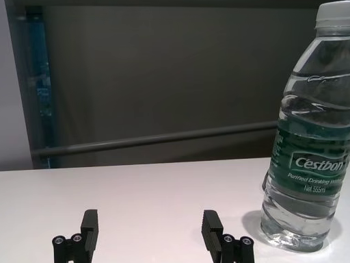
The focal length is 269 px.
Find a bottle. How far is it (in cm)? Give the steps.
Location: (313, 152)
Edge pixels: (289, 249), (346, 1)
Apparent size = sqrt((346 - 289)^2 + (249 - 1)^2) = 254 px
Real size: about 22.7 cm
Depth = focal length * real size / apparent size = 269 * 22.7 / 254 = 24.0 cm
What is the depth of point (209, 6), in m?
0.670
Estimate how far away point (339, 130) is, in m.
0.222
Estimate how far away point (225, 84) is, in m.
0.913
